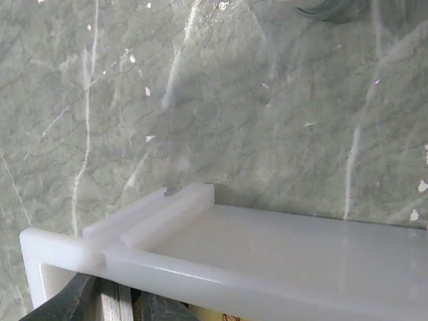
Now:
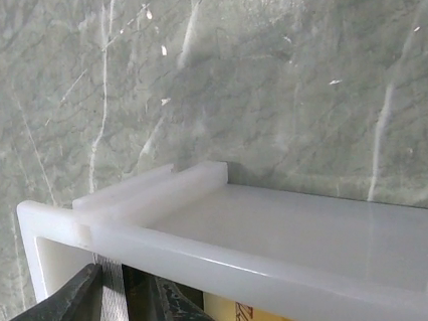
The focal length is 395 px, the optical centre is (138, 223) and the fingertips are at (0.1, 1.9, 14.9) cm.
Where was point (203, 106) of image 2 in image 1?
[187, 143]
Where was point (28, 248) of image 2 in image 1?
[31, 275]
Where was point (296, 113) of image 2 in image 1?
[276, 150]
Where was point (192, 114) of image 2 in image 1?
[176, 150]
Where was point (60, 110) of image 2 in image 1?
[40, 144]
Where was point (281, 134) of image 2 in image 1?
[262, 169]
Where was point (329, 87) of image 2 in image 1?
[304, 128]
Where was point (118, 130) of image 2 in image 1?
[101, 164]
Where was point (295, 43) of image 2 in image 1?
[273, 90]
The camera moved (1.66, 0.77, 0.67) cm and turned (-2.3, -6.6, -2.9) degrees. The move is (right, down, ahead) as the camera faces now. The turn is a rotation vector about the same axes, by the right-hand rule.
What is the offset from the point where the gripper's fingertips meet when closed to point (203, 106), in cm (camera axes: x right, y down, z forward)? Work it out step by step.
Same point in image 1: (187, 143)
Lens distortion: small
Without the rotation = (187, 143) rotated by (2.3, 6.6, 2.9) degrees = (239, 128)
Disparity in x = 239 - 203 = 36 px
Pixels from centre = 239 - 138 = 101 px
Depth = (focal length × move right - pixels from centre × move ahead) / disparity = (395 × 1.66 - 101 × 0.67) / 36 = (655.7 - 67.67) / 36 = 588.03 / 36 = 16.3 cm
Right of the camera = (x - centre x) × depth / focal length = (203 - 138) × 16.3 / 395 = 2.7 cm
Down from the camera = (y - centre y) × depth / focal length = (106 - 223) × 16.3 / 395 = -4.8 cm
Offset = (right, down, depth) - fingertips = (2.7, -4.8, 16.3) - (0.1, 1.9, 14.9) = (2.6, -6.7, 1.4) cm
Would the fingertips close on that exact spot? no
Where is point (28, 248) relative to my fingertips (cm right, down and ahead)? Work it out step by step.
Same point in image 1: (31, 275)
Lens distortion: small
Without the rotation = (31, 275) rotated by (2.3, 6.6, 2.9) degrees = (77, 254)
Disparity in x = 77 - 28 = 49 px
Pixels from centre = 77 - 138 = -61 px
Depth = (focal length × move right - pixels from centre × move ahead) / disparity = (395 × 1.66 - (-61) × 0.67) / 49 = (655.7 - (-40.87)) / 49 = 696.57 / 49 = 14.2 cm
Right of the camera = (x - centre x) × depth / focal length = (28 - 138) × 14.2 / 395 = -4.0 cm
Down from the camera = (y - centre y) × depth / focal length = (248 - 223) × 14.2 / 395 = 0.9 cm
Offset = (right, down, depth) - fingertips = (-4.0, 0.9, 14.2) - (0.1, 1.9, 14.9) = (-4.1, -1.0, -0.7) cm
Would the fingertips close on that exact spot? maybe
